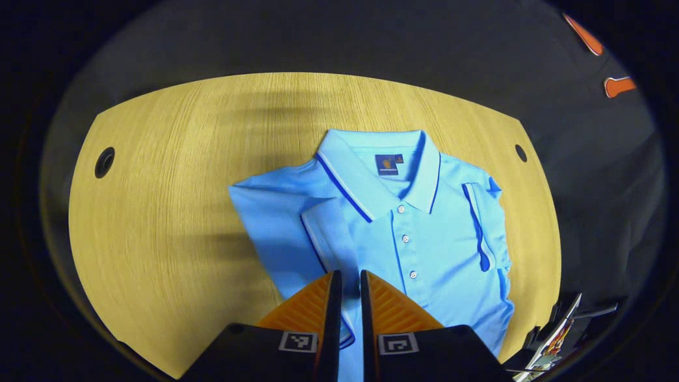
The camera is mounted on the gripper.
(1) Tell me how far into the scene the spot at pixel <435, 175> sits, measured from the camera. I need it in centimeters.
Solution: About 26.4 cm
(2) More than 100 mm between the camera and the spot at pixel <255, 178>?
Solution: Yep
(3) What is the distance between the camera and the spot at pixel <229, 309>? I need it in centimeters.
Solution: About 15.7 cm
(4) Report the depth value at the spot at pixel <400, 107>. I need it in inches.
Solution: About 12.1 in
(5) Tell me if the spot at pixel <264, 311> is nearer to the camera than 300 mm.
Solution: Yep
